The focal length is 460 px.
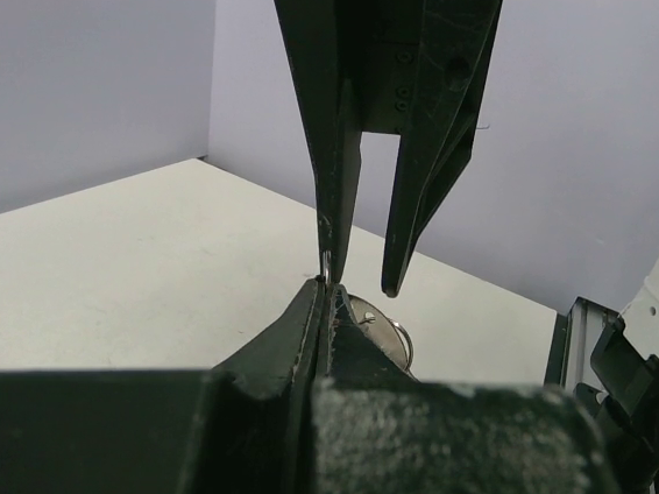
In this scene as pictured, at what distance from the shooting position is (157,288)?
0.545 meters

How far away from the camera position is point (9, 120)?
0.601 m

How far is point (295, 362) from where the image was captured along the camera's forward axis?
8.3cm

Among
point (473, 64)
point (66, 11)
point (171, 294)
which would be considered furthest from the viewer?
point (66, 11)

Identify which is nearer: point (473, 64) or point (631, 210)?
point (473, 64)

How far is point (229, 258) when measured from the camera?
628mm

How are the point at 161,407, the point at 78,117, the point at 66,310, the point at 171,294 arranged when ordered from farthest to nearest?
the point at 78,117 → the point at 171,294 → the point at 66,310 → the point at 161,407

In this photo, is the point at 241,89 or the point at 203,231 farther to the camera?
the point at 241,89

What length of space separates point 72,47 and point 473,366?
67.1 cm

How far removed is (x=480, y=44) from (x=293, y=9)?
0.057 meters

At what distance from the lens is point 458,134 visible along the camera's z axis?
0.572 feet

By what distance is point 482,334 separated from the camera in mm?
577

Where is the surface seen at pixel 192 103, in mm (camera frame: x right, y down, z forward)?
(-256, -270, 857)

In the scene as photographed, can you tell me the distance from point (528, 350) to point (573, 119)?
31.3 centimetres

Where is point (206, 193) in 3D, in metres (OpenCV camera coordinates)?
(-0.207, -0.090, 0.779)

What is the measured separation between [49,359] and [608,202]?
0.694 meters

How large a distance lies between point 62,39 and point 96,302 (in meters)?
0.370

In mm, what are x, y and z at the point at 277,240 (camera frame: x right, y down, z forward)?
(-77, -10, 690)

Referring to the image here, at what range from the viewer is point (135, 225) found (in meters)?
0.655

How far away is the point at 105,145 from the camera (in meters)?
0.737

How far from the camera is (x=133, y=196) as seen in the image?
728mm

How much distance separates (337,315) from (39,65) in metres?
0.673

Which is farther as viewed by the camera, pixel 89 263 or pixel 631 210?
pixel 631 210
